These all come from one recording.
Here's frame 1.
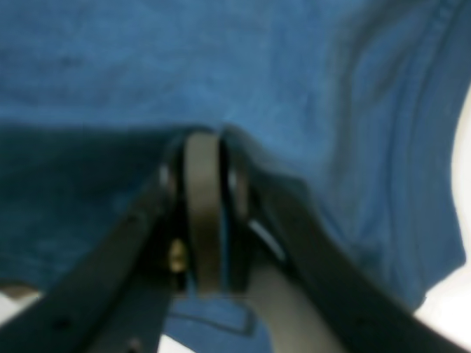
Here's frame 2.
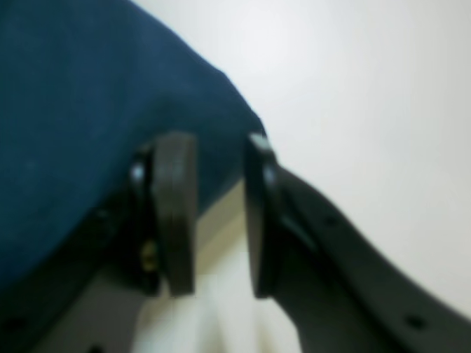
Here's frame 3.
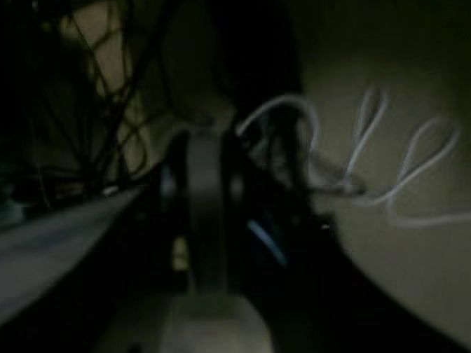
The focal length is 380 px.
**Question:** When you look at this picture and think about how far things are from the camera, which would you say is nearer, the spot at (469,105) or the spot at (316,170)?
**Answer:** It looks like the spot at (469,105) is nearer.

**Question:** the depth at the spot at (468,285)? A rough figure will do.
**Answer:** It's roughly 0.63m from the lens.

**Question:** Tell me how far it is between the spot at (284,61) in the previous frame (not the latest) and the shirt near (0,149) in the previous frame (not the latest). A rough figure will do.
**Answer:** ~0.15m

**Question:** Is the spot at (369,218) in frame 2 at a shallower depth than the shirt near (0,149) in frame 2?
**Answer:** No

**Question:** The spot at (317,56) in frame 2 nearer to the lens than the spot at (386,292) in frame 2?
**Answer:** No

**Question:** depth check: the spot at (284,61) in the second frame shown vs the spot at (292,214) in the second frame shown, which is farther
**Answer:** It's the spot at (284,61) in the second frame shown.

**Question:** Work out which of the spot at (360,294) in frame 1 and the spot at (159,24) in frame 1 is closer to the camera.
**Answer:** The spot at (360,294) in frame 1 is closer to the camera.

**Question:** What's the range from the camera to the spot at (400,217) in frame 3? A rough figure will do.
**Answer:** Estimated at 0.65m.

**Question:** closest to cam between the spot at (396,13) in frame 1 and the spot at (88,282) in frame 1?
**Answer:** It's the spot at (88,282) in frame 1.

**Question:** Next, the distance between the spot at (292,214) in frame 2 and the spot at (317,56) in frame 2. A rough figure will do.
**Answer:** Best guess: 0.15m.

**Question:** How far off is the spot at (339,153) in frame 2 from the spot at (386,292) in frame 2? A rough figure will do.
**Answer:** It's about 0.14m.

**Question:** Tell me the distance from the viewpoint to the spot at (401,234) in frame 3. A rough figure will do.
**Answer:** Looks like 0.66m.

